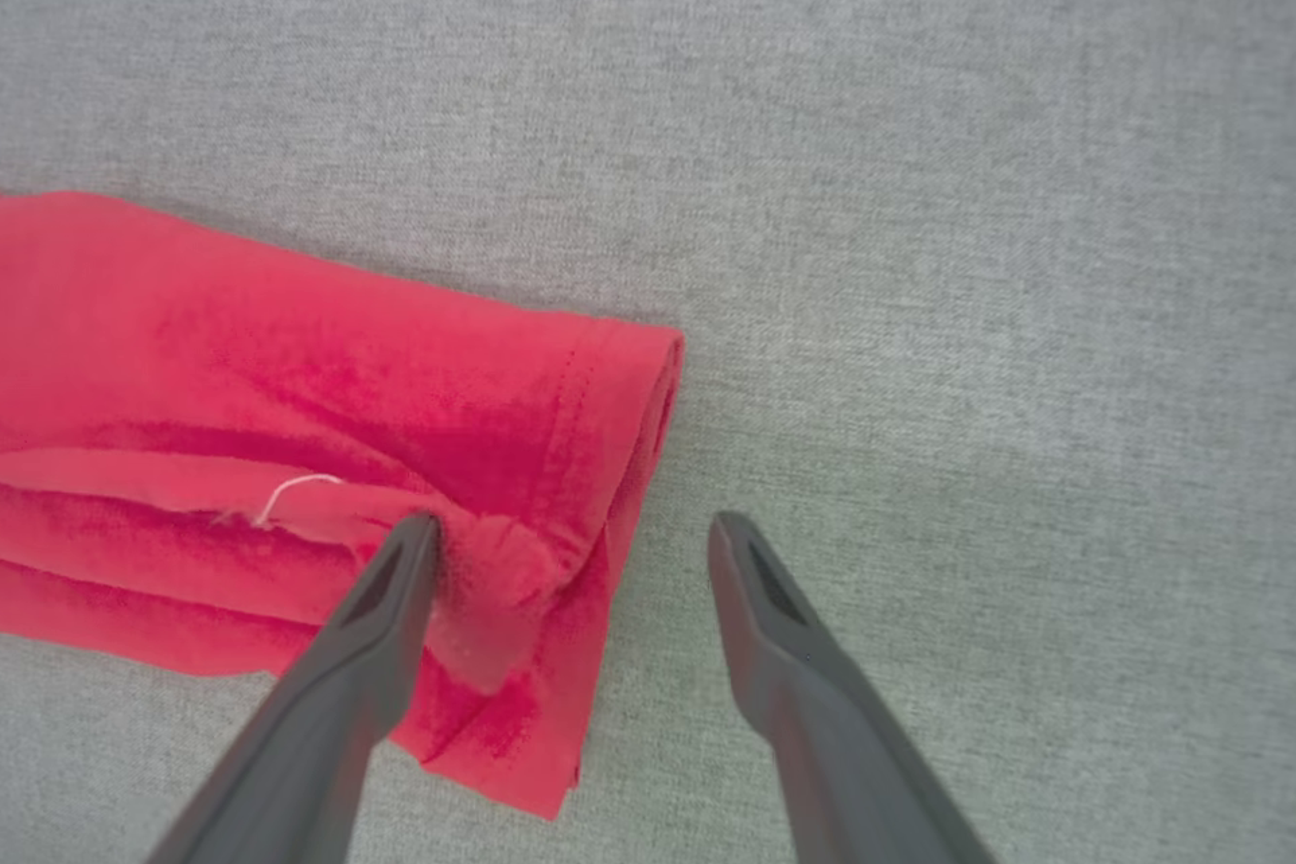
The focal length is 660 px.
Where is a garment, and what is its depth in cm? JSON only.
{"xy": [168, 365], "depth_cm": 14.7}
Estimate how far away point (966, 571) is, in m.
0.14
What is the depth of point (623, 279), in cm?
15.4
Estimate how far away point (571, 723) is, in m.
0.14
